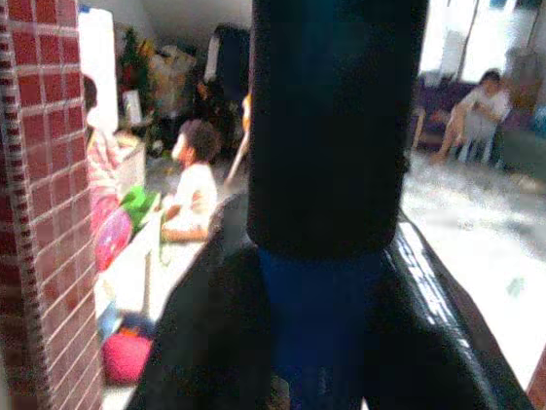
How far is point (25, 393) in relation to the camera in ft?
2.02

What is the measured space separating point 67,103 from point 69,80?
0.03 m

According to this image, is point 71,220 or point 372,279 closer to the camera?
point 372,279

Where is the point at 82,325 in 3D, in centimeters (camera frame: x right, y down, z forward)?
(-33.2, 20.9, 69.5)

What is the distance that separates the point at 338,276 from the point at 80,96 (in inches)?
24.77

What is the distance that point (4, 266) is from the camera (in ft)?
1.75

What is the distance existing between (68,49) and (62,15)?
0.04m

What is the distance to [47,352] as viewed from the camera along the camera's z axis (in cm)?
59.2

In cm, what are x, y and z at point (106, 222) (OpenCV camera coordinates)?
(-38.7, 4.0, 91.9)

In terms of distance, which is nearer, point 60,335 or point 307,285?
point 307,285

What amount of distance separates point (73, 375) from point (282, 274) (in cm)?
76.6

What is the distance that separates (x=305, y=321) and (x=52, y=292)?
625mm

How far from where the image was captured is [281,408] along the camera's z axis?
71 mm

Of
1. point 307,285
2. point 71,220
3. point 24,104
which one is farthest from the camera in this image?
point 71,220

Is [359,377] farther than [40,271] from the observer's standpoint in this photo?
No

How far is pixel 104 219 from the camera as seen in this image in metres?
0.92

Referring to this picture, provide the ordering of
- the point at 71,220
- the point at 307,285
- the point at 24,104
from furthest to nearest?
1. the point at 71,220
2. the point at 24,104
3. the point at 307,285

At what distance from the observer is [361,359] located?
0.07m

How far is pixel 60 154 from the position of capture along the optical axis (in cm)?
55.8

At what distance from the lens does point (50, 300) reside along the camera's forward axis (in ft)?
1.90

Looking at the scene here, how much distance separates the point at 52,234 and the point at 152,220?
56.1cm

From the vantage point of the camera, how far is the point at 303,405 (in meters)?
0.07

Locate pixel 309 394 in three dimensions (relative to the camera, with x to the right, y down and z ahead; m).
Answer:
(0.006, 0.033, 0.071)
